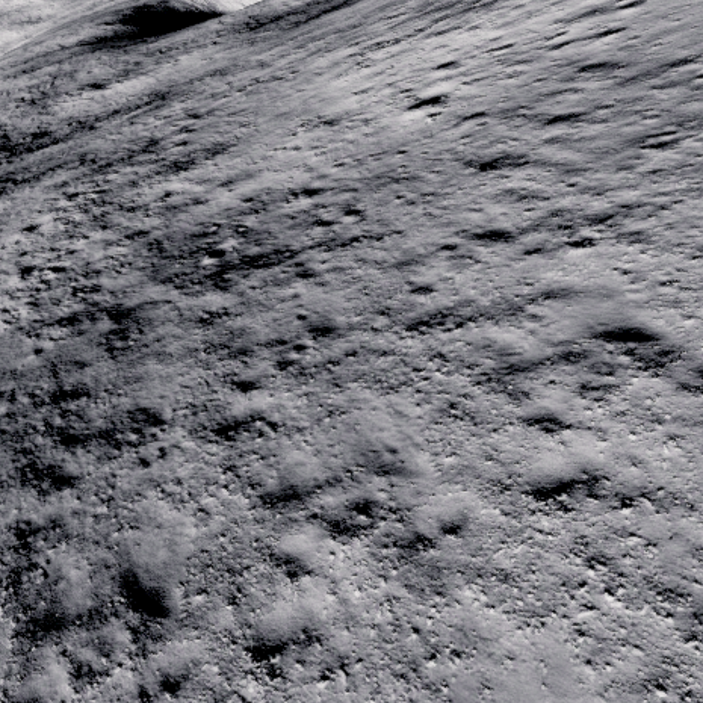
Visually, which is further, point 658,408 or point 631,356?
point 631,356

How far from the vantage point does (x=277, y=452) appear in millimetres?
8370

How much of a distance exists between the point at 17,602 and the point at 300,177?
13.9 meters

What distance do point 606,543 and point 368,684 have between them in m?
3.18

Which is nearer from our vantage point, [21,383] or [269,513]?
[269,513]

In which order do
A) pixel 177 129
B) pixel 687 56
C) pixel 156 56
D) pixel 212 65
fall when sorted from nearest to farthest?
pixel 687 56, pixel 177 129, pixel 212 65, pixel 156 56

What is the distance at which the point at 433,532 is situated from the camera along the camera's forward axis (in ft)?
20.9

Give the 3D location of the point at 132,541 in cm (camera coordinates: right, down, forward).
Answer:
(-365, 319, 815)

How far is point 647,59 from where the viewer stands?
12.6m

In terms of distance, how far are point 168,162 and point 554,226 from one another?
2075cm

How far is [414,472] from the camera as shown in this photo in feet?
23.3

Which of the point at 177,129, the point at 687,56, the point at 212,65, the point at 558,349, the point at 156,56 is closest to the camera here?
the point at 558,349

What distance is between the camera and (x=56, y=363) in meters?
13.5

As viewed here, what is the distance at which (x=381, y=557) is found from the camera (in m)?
6.40

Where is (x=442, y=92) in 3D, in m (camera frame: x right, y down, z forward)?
(3.20, -9.05, 17.00)

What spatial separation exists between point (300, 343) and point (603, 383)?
586 cm

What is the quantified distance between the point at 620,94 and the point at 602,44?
139 inches

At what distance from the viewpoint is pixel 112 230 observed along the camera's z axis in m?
19.9

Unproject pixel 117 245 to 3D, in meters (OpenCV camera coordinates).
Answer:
(-8.78, -3.97, 18.53)

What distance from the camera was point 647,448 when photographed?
6.06 m

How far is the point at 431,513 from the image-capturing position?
21.6 ft

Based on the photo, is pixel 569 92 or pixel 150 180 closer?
pixel 569 92

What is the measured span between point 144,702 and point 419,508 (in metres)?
4.29
